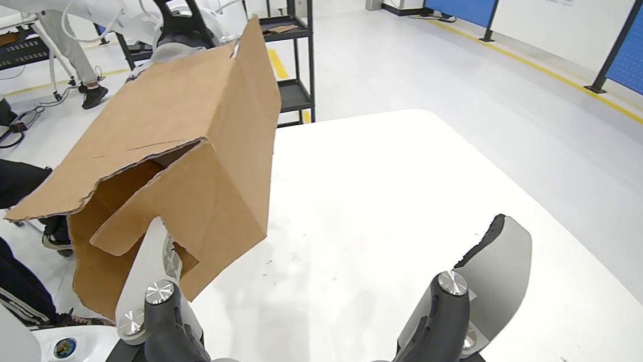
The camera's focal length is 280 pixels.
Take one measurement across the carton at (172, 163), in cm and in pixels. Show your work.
Physical size ≈ 12.4 cm
Edge pixels: (113, 97), (249, 249)
Apparent size = √((249 - 113)² + (249 - 97)²) = 204 px
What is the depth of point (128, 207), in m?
0.118
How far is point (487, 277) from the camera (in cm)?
7.4
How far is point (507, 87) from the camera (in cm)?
224.6
